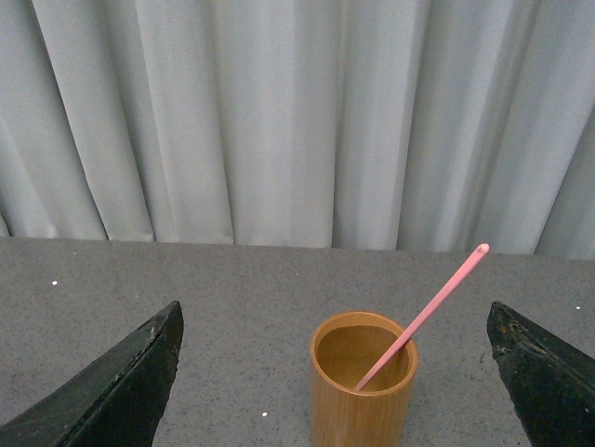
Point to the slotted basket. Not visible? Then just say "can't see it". can't see it
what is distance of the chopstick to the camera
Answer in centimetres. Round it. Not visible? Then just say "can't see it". 27 cm
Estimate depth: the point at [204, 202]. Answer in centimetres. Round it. 60 cm
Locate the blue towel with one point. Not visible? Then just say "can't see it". can't see it
